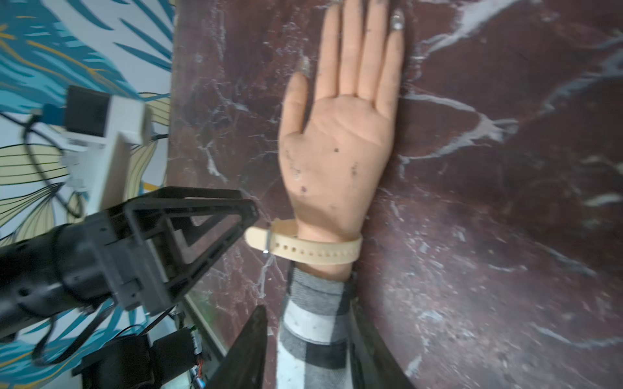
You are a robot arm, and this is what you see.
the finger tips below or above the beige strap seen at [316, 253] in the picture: below
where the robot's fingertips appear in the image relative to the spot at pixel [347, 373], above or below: above
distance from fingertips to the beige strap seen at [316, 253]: 5.4cm
